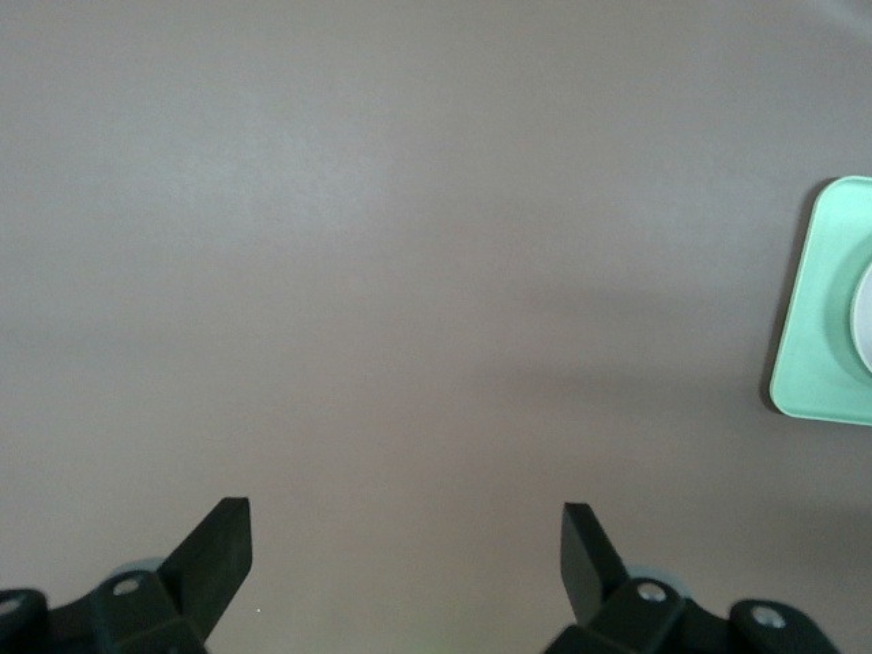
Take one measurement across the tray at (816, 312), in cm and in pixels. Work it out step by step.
True size ≈ 25.5 cm
Edge pixels: (820, 191), (820, 420)
Size in the image = 420 − 191 = 229 px
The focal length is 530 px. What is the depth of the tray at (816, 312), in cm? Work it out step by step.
Distance from the camera = focal length × true size ÷ size in the image = 530 × 25.5 ÷ 229 = 59.0 cm
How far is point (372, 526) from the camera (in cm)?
63.5
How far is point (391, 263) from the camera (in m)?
0.577
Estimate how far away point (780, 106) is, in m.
0.543
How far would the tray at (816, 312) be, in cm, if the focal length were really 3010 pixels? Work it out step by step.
Distance from the camera = focal length × true size ÷ size in the image = 3010 × 25.5 ÷ 229 = 335.2 cm
